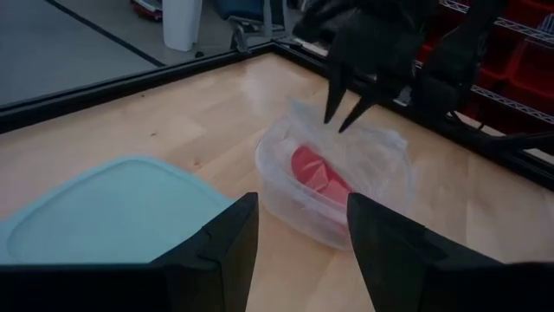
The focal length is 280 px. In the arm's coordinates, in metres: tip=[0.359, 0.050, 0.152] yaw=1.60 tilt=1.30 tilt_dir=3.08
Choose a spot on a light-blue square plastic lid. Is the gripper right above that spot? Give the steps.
Light-blue square plastic lid: pixel (130, 209)
Going straight down, the gripper lands: below the picture
Offset right in the picture ≈ -0.108 m
Offset up in the picture ≈ 0.103 m
Picture right, in the arm's axes = (cos(yaw), sin(yaw)) = (cos(1.60), sin(1.60)) = (-0.029, 1.000)
Picture up, in the arm's axes = (-sin(yaw), cos(yaw)) = (-1.000, -0.029)
Move = offset right × picture right + offset up × picture up = -0.108 × (-0.029, 1.000) + 0.103 × (-1.000, -0.029) = (-0.100, -0.111) m
Target = tip + move = (0.359, 0.050) + (-0.100, -0.111) = (0.259, -0.061) m
Distance to move = √((-0.100)² + (-0.111)²) = 0.149 m
Lined up (within 0.02 m)? 0.149 ≥ 0.02, so no
